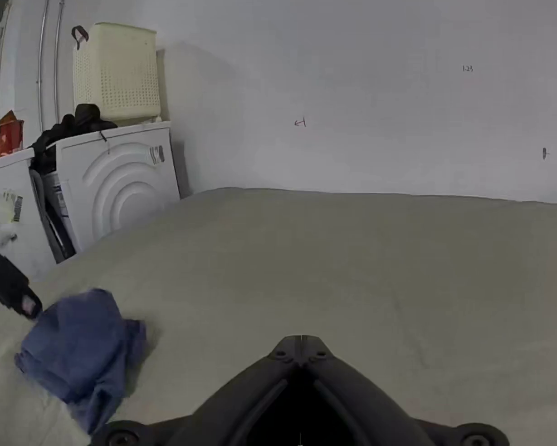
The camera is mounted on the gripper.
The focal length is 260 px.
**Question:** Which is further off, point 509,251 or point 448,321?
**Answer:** point 509,251

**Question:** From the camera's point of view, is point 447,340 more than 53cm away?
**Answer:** nope

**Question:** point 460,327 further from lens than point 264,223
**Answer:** nope

